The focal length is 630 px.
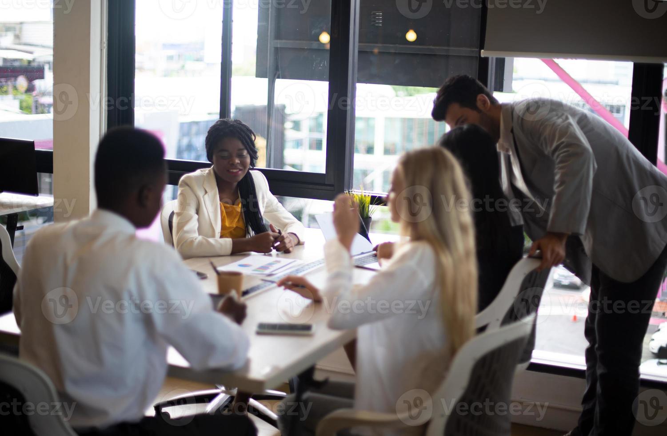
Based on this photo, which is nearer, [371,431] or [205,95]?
[371,431]

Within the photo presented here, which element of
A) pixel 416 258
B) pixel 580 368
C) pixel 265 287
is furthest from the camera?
pixel 580 368

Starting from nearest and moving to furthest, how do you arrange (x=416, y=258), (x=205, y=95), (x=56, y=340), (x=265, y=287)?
(x=56, y=340) < (x=416, y=258) < (x=265, y=287) < (x=205, y=95)

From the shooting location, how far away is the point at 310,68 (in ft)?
11.8

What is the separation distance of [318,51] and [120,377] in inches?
101

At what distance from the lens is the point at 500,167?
8.52 ft

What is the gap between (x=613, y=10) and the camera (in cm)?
286

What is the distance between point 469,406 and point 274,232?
155cm

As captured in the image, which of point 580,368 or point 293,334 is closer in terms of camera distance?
point 293,334

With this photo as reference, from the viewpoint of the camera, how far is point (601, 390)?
254cm

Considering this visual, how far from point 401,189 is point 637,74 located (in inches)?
76.4

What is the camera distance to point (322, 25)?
354cm

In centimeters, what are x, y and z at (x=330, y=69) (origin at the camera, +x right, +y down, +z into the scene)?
(-1, -83, 350)

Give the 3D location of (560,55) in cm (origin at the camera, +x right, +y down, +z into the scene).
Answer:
(107, -77, 296)

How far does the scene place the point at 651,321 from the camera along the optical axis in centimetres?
318

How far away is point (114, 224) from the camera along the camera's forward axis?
1.40 metres

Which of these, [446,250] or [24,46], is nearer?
[446,250]

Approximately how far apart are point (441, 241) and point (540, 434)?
1.87m

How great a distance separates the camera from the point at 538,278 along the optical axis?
209 centimetres

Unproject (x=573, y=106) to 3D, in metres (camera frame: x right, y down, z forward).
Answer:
(0.95, -0.44, 2.49)

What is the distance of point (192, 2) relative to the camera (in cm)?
382

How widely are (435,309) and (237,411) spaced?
1.48 m

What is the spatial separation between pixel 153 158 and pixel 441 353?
0.87 meters
